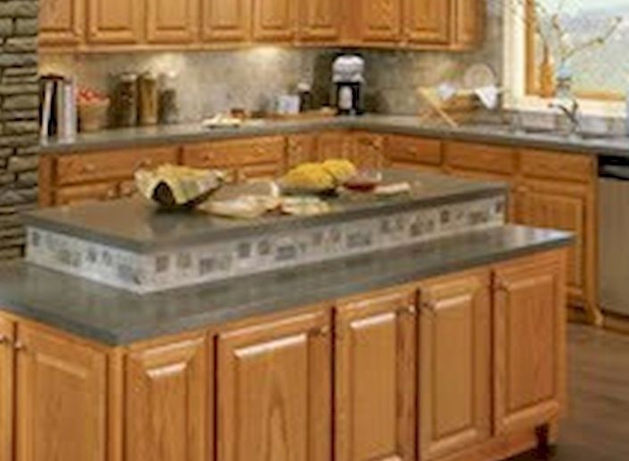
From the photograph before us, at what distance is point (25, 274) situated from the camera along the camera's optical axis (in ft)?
14.1

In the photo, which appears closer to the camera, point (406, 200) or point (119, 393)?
point (119, 393)

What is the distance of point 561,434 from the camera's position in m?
5.38

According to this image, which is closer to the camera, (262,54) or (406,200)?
(406,200)

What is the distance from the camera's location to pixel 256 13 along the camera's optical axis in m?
8.31

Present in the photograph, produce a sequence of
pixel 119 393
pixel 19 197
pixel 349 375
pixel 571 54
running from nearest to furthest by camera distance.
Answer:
pixel 119 393 < pixel 349 375 < pixel 19 197 < pixel 571 54

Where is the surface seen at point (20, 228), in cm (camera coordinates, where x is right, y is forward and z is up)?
(-150, 678, 1)

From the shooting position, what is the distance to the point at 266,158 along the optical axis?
26.0ft

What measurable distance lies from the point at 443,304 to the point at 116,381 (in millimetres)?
1403

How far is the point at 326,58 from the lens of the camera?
9.19m

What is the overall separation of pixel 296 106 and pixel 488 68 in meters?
1.27

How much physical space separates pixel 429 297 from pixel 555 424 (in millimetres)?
1002

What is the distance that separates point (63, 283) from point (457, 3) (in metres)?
4.70

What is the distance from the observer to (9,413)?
4037 millimetres

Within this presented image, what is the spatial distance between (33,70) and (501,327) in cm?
309

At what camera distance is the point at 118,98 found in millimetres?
7866

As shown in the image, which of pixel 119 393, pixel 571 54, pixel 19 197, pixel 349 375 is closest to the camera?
pixel 119 393

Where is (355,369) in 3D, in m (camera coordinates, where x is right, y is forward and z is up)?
(0.13, 4.33, -0.45)

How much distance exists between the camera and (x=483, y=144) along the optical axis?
301 inches

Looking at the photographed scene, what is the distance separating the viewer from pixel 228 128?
7771mm

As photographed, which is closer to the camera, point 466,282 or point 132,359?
point 132,359

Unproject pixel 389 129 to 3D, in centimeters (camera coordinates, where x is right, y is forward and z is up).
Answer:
(46, 819, 62)

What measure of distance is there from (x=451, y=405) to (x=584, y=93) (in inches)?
148
